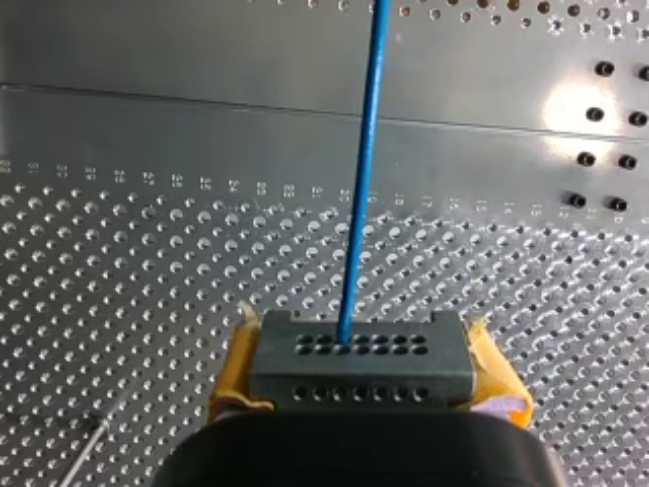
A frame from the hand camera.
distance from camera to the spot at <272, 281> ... 46 cm.
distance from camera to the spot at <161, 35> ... 41 cm.
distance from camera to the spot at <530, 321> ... 46 cm.
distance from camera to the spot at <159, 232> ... 45 cm.
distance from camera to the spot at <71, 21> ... 41 cm.
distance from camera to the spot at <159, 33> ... 41 cm.
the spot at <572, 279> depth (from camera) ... 45 cm.
